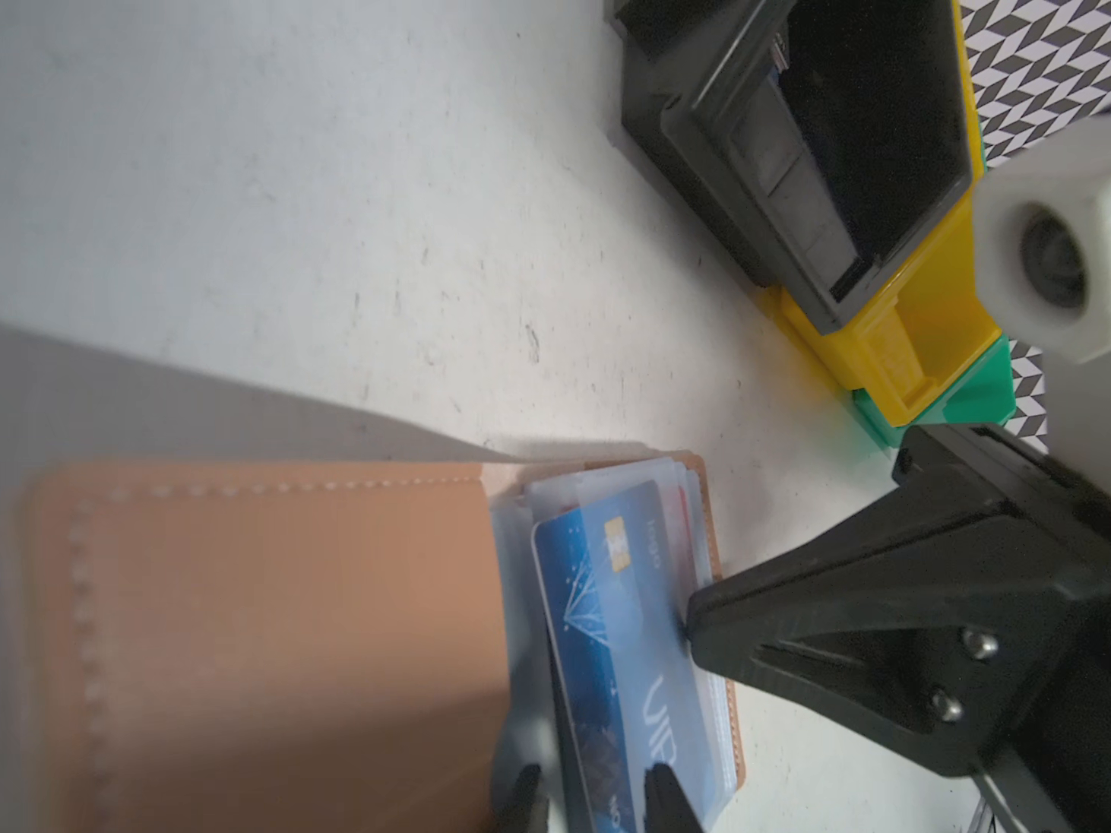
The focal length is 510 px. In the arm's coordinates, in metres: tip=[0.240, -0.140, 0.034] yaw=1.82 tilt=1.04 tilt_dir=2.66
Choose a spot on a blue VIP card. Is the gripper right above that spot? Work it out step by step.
Blue VIP card: at (604, 565)
Going straight down, the gripper lands at: (507, 756)
Offset right in the picture ≈ 0.018 m
Offset up in the picture ≈ 0.038 m
Picture right, in the arm's axes = (cos(yaw), sin(yaw)) = (cos(1.82), sin(1.82)) = (-0.247, 0.969)
Picture up, in the arm's axes = (-sin(yaw), cos(yaw)) = (-0.969, -0.247)
Move = offset right × picture right + offset up × picture up = 0.018 × (-0.247, 0.969) + 0.038 × (-0.969, -0.247) = (-0.041, 0.008) m
Target = tip + move = (0.240, -0.140) + (-0.041, 0.008) = (0.199, -0.132) m
Distance to move = √((-0.041)² + 0.008²) = 0.042 m
Lined up (within 0.02 m)? 0.042 ≥ 0.02, so no
